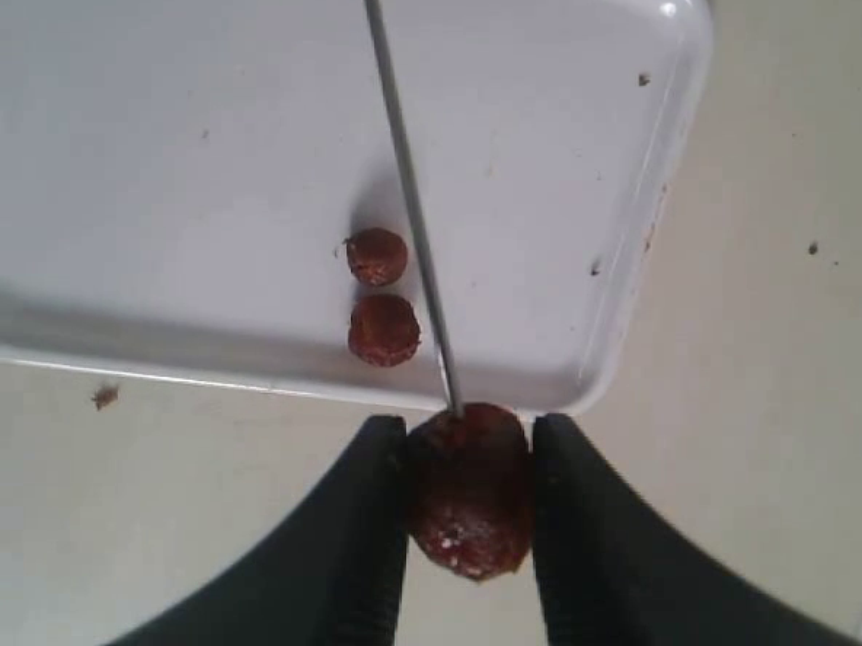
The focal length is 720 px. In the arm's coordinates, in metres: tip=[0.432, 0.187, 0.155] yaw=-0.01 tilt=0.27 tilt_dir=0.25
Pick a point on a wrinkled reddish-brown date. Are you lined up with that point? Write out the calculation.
Wrinkled reddish-brown date: at (469, 491)
Going straight down, the gripper lands at: (472, 470)
Error right in the image ~ -0.003 m
Error up in the image ~ 0.002 m
Image right, in the arm's axes = (cos(yaw), sin(yaw)) = (cos(-0.01), sin(-0.01)) = (1.000, -0.010)
Image up, in the arm's axes = (-sin(yaw), cos(yaw)) = (0.010, 1.000)
Move = error right * image right + error up * image up = -0.003 * (1.000, -0.010) + 0.002 * (0.010, 1.000) = (-0.003, 0.002) m
New position = tip + move = (0.432, 0.187) + (-0.003, 0.002) = (0.429, 0.189) m
Distance to move = sqrt((-0.003)**2 + 0.002**2) = 0.004 m
Lined up (within 0.02 m)? 0.004 < 0.02, so yes
